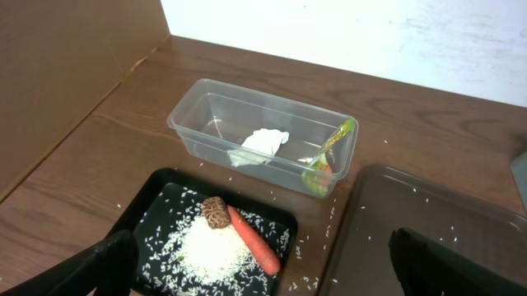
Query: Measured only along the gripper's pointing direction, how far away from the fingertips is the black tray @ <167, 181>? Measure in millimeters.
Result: 344 millimeters
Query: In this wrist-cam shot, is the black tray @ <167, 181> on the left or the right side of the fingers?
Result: Left
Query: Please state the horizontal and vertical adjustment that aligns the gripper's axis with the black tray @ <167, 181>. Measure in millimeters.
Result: 181 millimeters left, 200 millimeters down
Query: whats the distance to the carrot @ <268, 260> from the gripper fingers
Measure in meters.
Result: 0.325 meters
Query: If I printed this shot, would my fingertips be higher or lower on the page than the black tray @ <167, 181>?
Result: Lower
